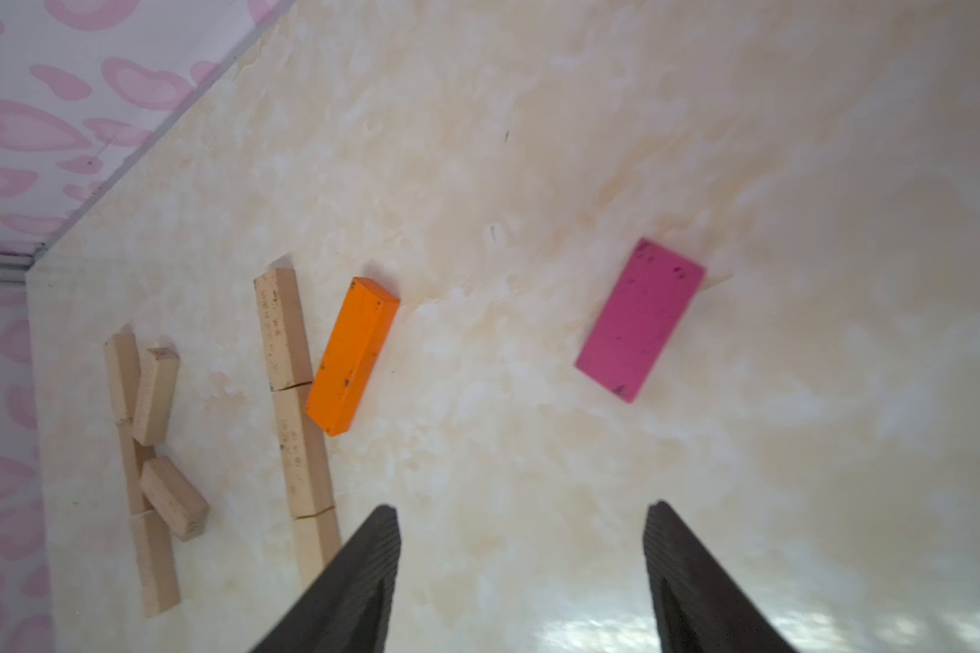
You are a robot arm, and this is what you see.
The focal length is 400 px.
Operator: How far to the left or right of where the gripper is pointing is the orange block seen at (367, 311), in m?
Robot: About 0.086 m left.
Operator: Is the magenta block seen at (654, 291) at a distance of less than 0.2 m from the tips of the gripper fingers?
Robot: Yes.
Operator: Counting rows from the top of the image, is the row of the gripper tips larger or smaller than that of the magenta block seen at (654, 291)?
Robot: The row number is larger for the gripper tips.
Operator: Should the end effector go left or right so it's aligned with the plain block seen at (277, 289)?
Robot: Left, I think.
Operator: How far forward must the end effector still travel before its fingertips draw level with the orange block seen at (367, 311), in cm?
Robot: I'd say 14.0 cm.
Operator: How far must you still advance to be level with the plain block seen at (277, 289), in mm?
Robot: About 178 mm, forward only.
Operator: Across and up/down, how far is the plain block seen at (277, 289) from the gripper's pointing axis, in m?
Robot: It's 0.161 m left and 0.025 m down in the gripper's frame.
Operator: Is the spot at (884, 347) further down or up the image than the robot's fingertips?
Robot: In the image, the spot at (884, 347) appears further up.
